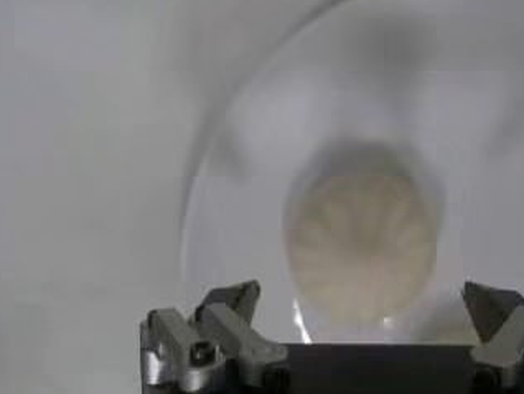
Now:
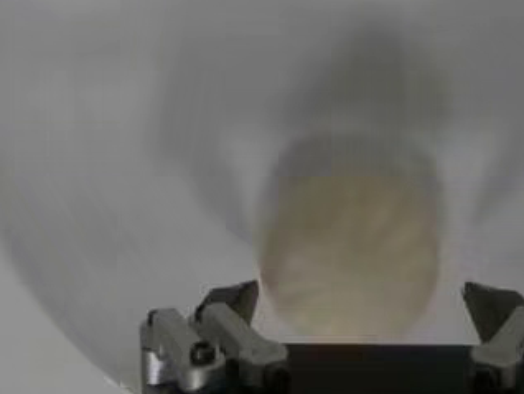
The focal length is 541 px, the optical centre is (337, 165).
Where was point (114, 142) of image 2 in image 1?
[281, 293]
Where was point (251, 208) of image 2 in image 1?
hidden
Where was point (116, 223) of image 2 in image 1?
hidden
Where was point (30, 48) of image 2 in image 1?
[221, 217]
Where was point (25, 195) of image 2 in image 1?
hidden
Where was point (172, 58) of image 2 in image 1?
[332, 226]
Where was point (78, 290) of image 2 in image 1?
out of view
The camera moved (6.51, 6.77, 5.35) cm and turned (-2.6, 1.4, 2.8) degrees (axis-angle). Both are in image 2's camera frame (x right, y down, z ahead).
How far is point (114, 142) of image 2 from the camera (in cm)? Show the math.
Same point in image 1: (281, 293)
Lens distortion: small
Corrected for the turn = (281, 293) rotated by (2.6, -1.4, -2.8) degrees = (274, 271)
Disparity in x = 274 - 114 = 160 px
Pixels from centre = 274 - 337 = -63 px
Depth = (focal length * move right - pixels from centre * move ahead) / disparity = (541 * 6.51 - (-63) * 5.35) / 160 = (3521.91 - (-337.05)) / 160 = 3858.96 / 160 = 24.1 cm
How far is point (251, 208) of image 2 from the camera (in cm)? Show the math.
Same point in image 1: hidden, so can't triangulate
Depth ~ 25.0 cm
